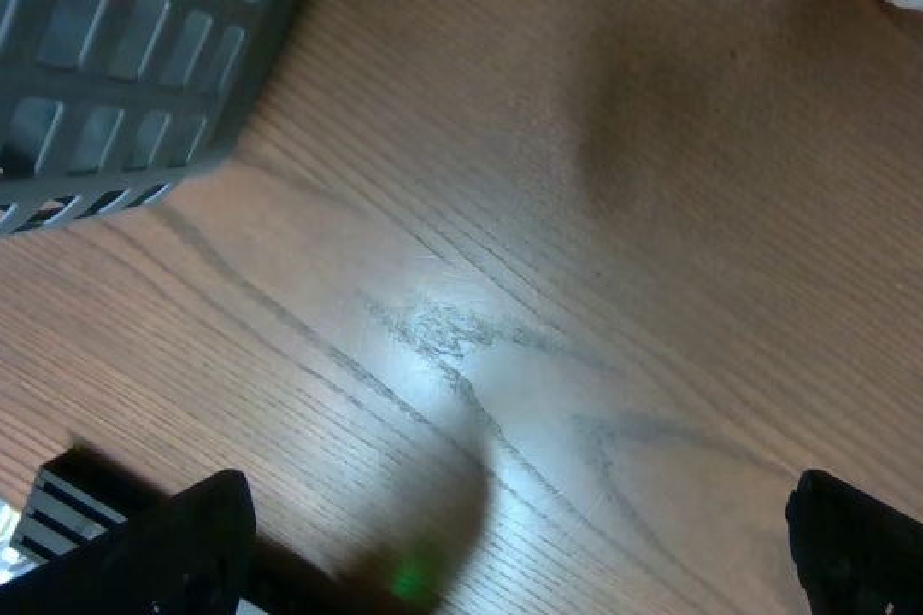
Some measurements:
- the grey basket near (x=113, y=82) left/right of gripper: left
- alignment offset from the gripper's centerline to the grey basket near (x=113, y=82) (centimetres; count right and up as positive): -11.4, 6.1
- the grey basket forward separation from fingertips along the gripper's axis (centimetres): 9.8
